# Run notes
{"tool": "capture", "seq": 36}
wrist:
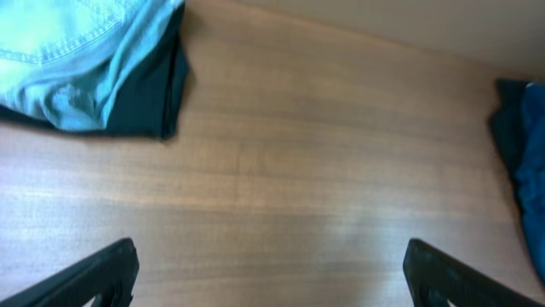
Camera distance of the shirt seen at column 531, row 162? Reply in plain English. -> Somewhere near 546 mm.
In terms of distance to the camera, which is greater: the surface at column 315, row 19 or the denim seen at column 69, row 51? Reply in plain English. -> The more distant is the surface at column 315, row 19.
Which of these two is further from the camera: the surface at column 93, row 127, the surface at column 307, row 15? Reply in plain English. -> The surface at column 307, row 15 is the farther one.
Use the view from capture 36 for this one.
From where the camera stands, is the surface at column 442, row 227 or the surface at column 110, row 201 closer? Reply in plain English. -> The surface at column 110, row 201 is closer to the camera.
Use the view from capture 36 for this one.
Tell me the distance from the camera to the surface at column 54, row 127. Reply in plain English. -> I'd estimate 337 mm.
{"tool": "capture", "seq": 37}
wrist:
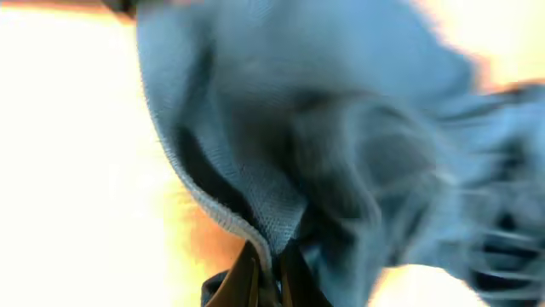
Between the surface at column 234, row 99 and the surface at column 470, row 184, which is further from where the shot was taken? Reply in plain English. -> Farther: the surface at column 470, row 184
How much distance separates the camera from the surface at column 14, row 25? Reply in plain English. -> Its depth is about 112 mm.
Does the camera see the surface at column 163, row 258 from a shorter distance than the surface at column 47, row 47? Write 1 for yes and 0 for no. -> 0
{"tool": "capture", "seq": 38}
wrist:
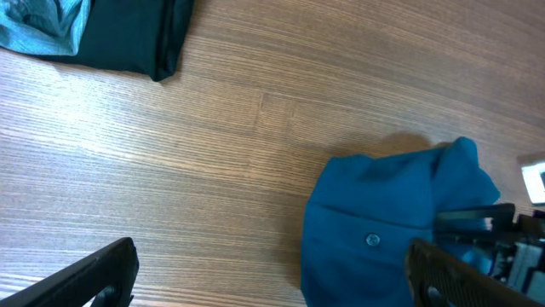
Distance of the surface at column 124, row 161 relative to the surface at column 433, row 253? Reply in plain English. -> I get 272 mm.
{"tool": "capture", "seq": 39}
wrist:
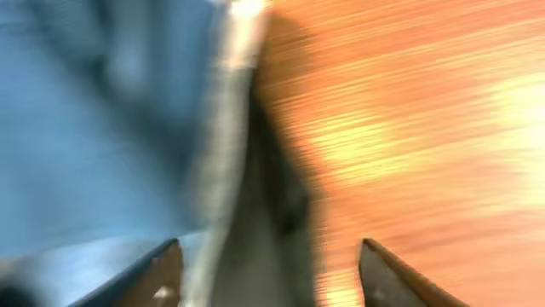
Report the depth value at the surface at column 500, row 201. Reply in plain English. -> The surface at column 500, row 201 sits about 181 mm away.
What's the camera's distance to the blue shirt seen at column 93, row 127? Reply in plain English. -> 156 mm or so.
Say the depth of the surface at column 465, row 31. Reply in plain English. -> 190 mm from the camera.
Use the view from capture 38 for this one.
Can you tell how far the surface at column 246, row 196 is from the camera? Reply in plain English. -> Roughly 297 mm from the viewpoint.
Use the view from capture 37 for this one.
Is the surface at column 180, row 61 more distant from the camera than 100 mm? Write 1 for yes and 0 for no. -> 1
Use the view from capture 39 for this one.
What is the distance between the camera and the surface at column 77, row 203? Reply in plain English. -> Approximately 156 mm.
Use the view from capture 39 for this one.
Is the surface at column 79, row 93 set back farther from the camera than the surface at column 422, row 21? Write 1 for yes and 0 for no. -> 0
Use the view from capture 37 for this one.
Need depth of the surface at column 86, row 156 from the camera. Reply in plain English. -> Close to 134 mm.
